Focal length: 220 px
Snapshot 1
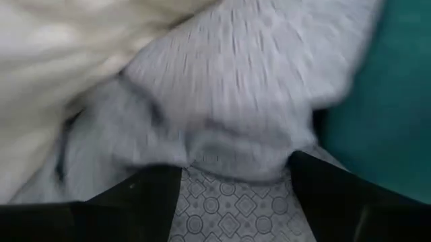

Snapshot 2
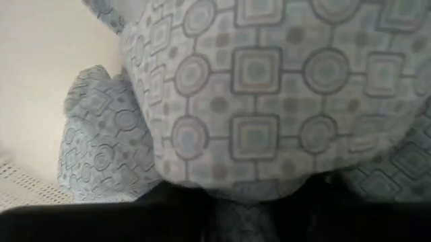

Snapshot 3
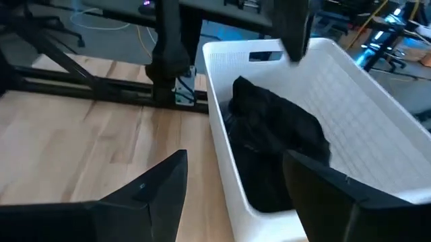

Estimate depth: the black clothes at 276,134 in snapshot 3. 38.5 cm
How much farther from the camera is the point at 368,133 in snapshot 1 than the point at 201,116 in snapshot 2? 2.6 cm
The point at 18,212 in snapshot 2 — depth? 3.5 cm
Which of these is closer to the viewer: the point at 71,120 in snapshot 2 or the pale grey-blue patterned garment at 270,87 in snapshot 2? the pale grey-blue patterned garment at 270,87 in snapshot 2
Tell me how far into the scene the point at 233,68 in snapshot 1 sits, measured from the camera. 8.4 cm
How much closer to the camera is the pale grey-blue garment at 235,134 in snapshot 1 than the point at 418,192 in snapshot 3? 19.7 cm
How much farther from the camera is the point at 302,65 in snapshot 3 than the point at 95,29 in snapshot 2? 41.8 cm
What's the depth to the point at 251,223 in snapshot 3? 25.5 cm
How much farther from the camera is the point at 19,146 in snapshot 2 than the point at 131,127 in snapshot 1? 10.6 cm
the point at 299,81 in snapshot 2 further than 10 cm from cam no
